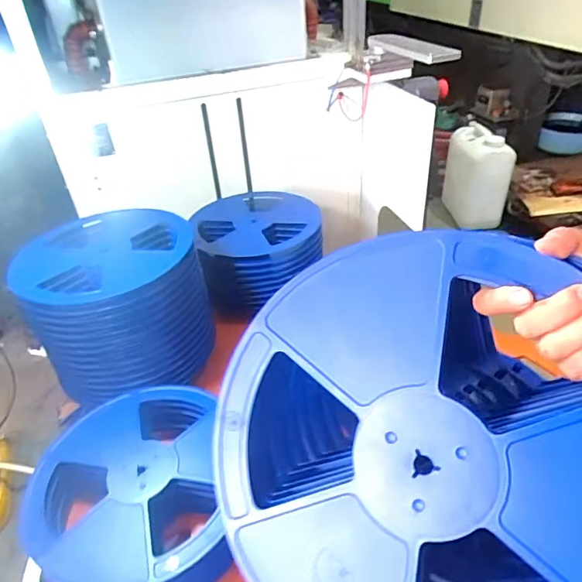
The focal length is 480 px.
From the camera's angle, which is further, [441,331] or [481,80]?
[481,80]

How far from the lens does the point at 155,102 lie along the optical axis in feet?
3.743

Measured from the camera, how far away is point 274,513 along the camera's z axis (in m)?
0.366

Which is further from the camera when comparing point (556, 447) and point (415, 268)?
point (415, 268)

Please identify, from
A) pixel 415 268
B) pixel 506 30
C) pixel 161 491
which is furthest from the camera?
pixel 506 30

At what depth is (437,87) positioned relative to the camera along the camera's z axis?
1062 millimetres

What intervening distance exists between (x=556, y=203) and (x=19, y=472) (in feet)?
7.374

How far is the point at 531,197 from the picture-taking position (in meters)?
2.193

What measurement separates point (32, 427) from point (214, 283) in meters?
1.104

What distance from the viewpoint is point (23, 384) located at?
5.486ft

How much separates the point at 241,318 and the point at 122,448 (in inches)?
17.62

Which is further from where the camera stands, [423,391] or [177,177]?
[177,177]

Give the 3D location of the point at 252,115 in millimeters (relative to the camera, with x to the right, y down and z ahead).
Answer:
(-101, -460, 1253)

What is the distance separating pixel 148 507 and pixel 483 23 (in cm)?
252.4

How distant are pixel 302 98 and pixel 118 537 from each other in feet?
3.504

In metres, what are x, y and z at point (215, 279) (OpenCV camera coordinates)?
(-0.167, -0.027, 1.056)

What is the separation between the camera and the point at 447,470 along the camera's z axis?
324mm

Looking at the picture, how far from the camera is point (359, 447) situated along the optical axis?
0.350 m

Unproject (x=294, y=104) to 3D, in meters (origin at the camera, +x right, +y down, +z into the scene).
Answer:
(0.009, -0.492, 1.262)

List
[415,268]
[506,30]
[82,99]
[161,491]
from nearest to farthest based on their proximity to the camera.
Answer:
[415,268] → [161,491] → [82,99] → [506,30]

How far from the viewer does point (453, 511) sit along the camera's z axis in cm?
32.1

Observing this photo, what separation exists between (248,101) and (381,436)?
106.8 centimetres

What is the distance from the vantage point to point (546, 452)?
30.7 cm
